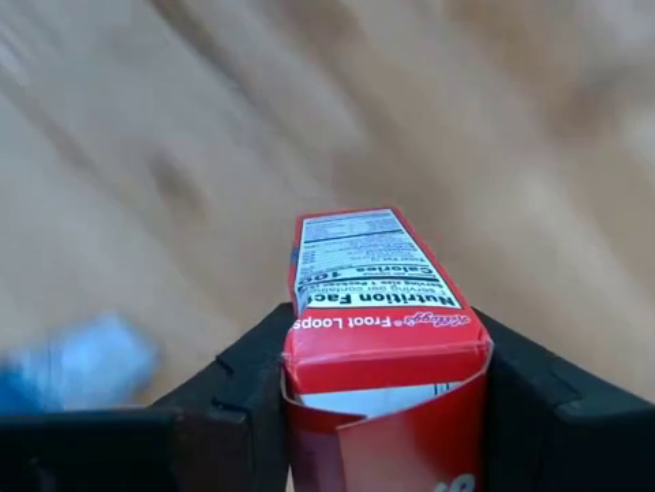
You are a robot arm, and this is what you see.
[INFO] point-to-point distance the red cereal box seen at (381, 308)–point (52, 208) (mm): 256
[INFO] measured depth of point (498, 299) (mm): 277
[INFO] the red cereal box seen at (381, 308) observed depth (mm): 86
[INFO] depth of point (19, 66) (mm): 265
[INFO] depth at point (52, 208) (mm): 269
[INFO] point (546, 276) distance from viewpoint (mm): 277
